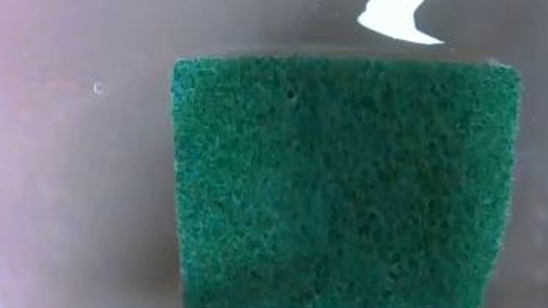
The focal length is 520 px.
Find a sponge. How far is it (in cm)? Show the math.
Position in the image: (344, 152)
Opposite edges: (181, 250), (497, 250)
Span in the image = 497 - 181 = 316 px
True span ~ 5.2 cm
Distance from the camera = focal length * true span / span in the image = 520 * 5.2 / 316 = 8.6 cm
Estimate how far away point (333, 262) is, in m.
0.08
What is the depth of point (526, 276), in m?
0.11
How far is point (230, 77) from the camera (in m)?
0.08
